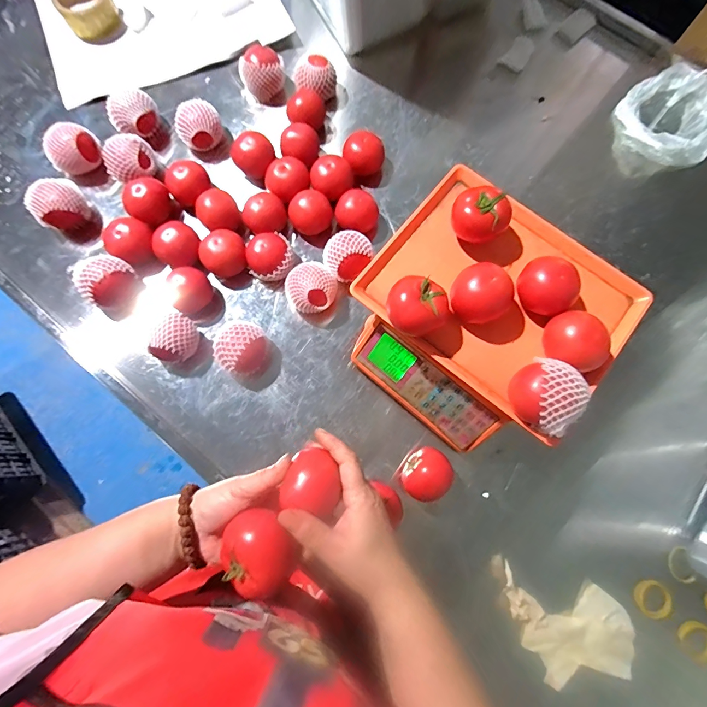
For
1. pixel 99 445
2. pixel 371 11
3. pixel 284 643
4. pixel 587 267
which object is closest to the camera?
pixel 284 643

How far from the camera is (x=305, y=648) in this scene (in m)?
0.290

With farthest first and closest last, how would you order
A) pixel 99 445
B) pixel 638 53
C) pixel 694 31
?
pixel 694 31 > pixel 99 445 > pixel 638 53

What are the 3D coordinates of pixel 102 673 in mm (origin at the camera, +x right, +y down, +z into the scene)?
(-129, 165, 196)

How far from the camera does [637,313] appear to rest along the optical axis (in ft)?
1.534

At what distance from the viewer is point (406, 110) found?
685 mm

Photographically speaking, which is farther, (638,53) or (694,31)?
(694,31)

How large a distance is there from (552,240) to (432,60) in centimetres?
53.9

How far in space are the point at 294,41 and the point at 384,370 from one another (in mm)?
675

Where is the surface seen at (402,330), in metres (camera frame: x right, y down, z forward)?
(0.055, -0.026, 0.427)

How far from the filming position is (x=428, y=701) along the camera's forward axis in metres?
0.292

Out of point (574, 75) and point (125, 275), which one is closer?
point (125, 275)

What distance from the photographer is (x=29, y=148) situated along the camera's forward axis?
0.646 metres

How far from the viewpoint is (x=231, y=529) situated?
332 mm

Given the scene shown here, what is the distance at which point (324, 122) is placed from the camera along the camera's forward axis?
0.663 m

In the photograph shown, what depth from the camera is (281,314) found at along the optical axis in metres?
0.587

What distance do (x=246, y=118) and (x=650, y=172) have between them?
0.746m

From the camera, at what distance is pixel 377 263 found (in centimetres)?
47.1

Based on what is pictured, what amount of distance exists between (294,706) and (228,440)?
35.7 cm

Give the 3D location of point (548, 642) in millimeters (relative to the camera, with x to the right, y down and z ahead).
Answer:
(247, 366, 481)

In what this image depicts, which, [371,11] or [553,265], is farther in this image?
[371,11]

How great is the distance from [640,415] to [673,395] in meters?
0.074

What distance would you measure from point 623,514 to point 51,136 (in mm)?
1117
